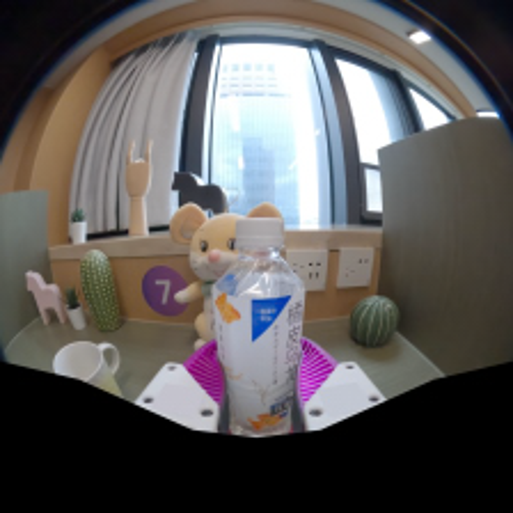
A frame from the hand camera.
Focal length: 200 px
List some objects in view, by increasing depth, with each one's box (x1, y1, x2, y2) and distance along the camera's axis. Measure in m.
purple plastic basket: [183, 339, 339, 408]; 0.101 m
green striped round cactus: [350, 295, 398, 348]; 0.295 m
mouse plush toy: [169, 202, 282, 350]; 0.300 m
green striped round cactus: [80, 250, 121, 332]; 0.315 m
white power socket: [286, 250, 327, 291]; 0.399 m
white power socket: [337, 247, 373, 289]; 0.404 m
black horse figurine: [172, 172, 229, 213]; 0.427 m
wooden hand model: [126, 140, 153, 236]; 0.439 m

